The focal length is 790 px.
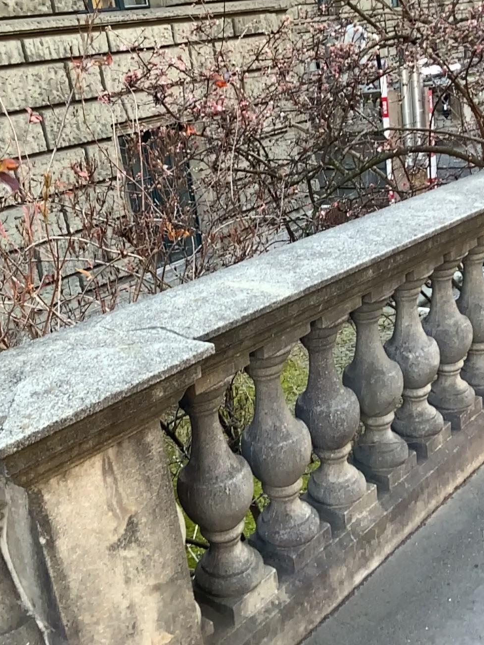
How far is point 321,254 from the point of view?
2194 millimetres

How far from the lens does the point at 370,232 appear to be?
2429 mm

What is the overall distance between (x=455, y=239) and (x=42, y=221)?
136 centimetres

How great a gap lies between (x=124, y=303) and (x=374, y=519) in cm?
113

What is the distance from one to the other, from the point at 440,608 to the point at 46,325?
142 centimetres

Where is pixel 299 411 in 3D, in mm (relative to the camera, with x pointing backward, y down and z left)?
(-2345, 262, -170)

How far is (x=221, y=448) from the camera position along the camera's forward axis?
6.71 ft

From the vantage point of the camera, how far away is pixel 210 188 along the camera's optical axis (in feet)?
8.48

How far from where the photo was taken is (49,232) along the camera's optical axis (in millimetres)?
2097

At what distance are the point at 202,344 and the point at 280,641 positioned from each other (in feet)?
3.34

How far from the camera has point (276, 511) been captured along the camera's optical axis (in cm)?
233

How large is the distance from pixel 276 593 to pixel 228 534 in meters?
0.27

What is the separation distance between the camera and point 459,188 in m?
2.90

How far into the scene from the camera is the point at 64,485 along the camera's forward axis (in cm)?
155

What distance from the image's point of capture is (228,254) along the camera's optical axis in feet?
8.61

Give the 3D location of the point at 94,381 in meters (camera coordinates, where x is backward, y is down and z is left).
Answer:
(-1.49, 0.11, 0.28)

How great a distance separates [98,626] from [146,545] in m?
0.18

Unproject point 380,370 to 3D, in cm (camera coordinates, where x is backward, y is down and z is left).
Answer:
(-252, 15, -45)
